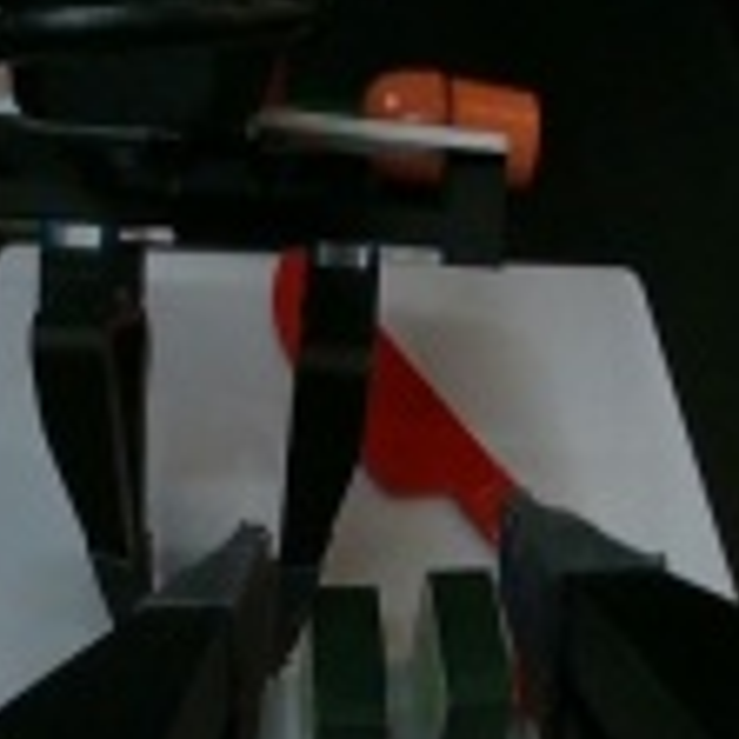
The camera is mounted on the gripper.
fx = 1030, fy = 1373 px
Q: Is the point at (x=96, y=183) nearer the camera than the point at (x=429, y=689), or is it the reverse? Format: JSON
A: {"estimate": "point at (x=96, y=183)"}
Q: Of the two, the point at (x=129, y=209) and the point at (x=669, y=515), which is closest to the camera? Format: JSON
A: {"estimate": "point at (x=129, y=209)"}
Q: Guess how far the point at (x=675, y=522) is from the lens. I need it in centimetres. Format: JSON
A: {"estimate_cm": 35.8}
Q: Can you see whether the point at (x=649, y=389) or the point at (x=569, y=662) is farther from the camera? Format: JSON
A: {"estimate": "point at (x=649, y=389)"}
